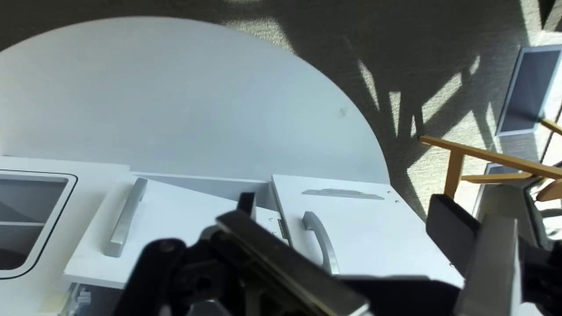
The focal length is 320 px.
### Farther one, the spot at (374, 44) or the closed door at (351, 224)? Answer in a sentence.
That would be the spot at (374, 44).

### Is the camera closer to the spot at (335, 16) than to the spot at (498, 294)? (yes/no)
No.

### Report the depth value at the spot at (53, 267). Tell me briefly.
Roughly 33.6cm.

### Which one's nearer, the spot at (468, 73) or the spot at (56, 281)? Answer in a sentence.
The spot at (56, 281) is closer to the camera.

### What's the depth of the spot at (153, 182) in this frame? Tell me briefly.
44.3cm, roughly.

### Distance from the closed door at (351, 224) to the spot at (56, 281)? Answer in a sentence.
The distance is about 38.5cm.

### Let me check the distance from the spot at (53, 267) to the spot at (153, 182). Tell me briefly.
Best guess: 14.8cm.

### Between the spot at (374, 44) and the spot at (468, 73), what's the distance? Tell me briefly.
Approximately 49.5cm.

